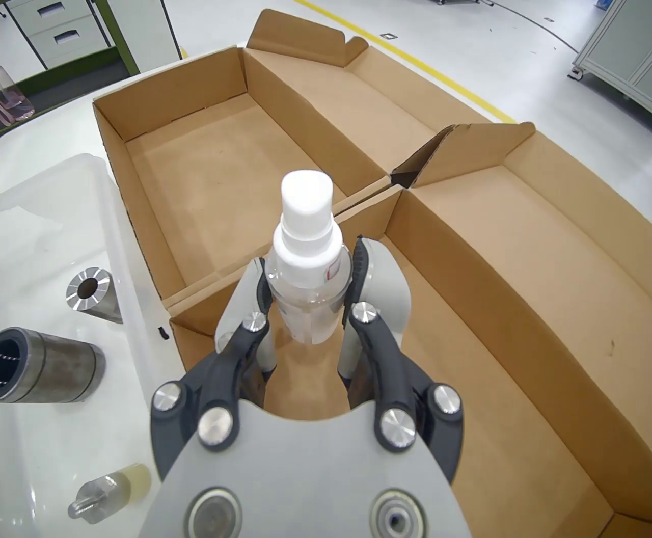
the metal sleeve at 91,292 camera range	196mm
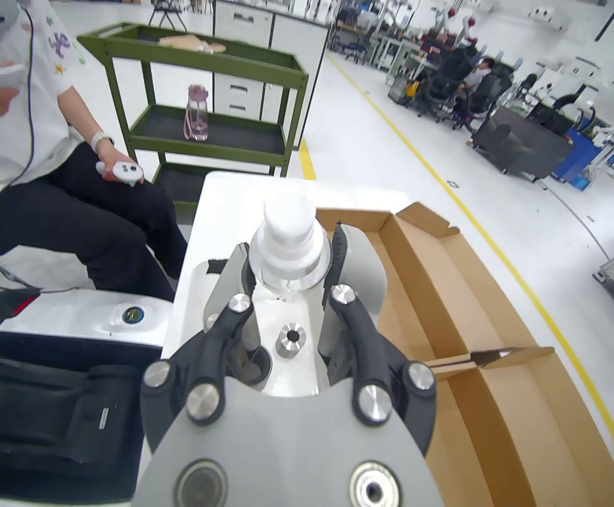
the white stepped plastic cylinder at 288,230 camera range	83mm
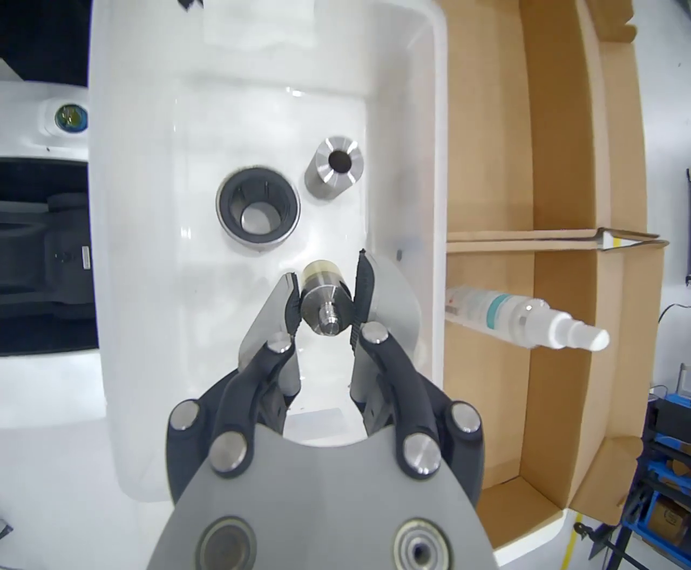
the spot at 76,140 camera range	362mm
